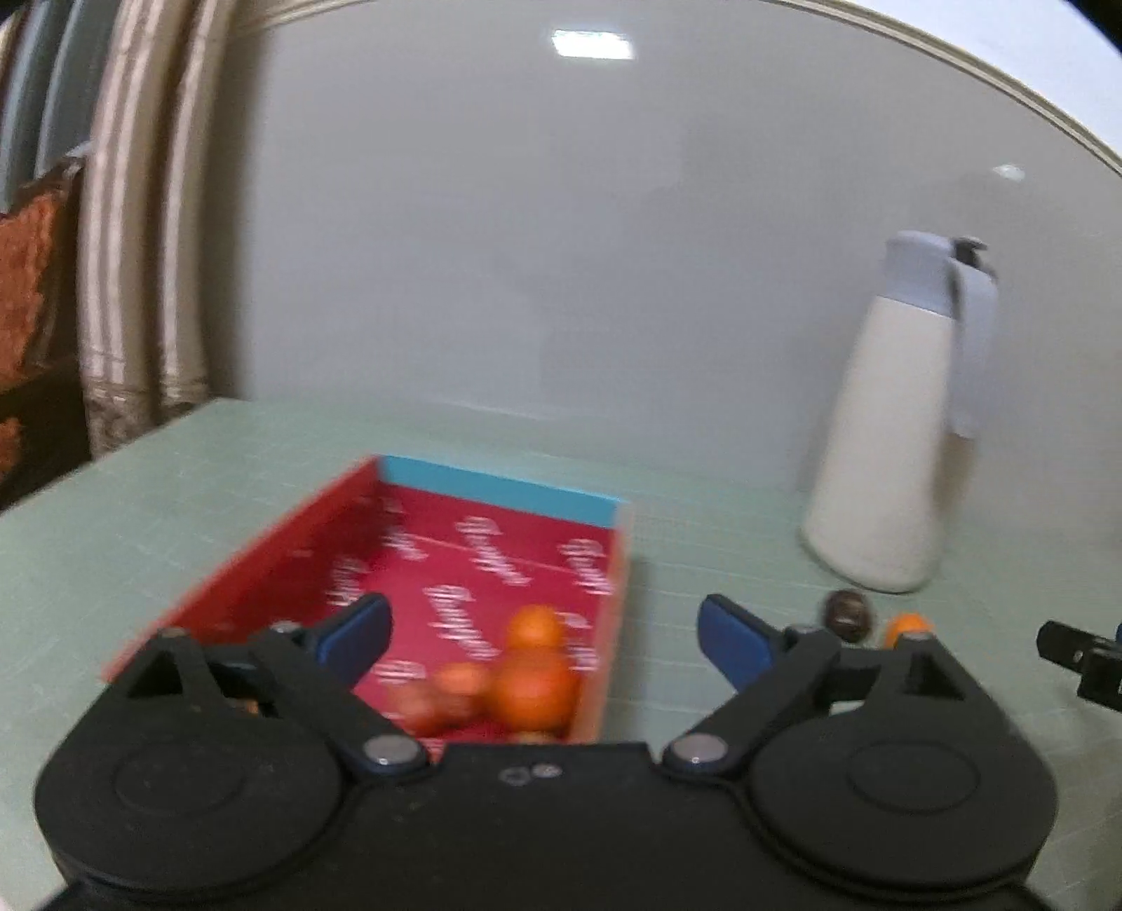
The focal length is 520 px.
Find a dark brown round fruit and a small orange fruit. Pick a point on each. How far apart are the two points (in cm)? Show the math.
Dark brown round fruit: pixel (847, 614), depth ~ 27.8 cm
Small orange fruit: pixel (535, 628), depth ~ 23.4 cm
Gap across the image ~ 19.3 cm
Depth gap = 27.8 - 23.4 = 4.4 cm
Straight-line distance = sqrt(gap across the image**2 + depth gap**2) = sqrt(19.3**2 + 4.4**2) = 19.8 cm
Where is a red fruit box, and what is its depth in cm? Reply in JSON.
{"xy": [457, 549], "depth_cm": 33.7}
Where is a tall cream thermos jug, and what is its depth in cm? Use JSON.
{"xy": [913, 387], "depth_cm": 27.9}
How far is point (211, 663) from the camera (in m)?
0.078
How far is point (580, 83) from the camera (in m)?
0.412
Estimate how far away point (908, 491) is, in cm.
29.7
